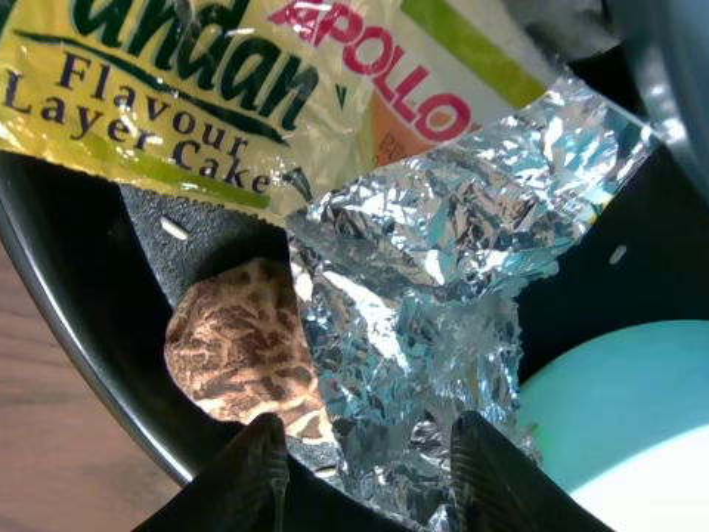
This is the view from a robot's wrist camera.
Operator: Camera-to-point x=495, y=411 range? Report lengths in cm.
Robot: It's about 9.8 centimetres away.
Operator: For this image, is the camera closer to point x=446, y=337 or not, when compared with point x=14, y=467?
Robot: yep
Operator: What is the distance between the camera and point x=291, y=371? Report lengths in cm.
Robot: Around 10.0 centimetres.
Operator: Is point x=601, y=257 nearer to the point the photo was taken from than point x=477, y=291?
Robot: nope
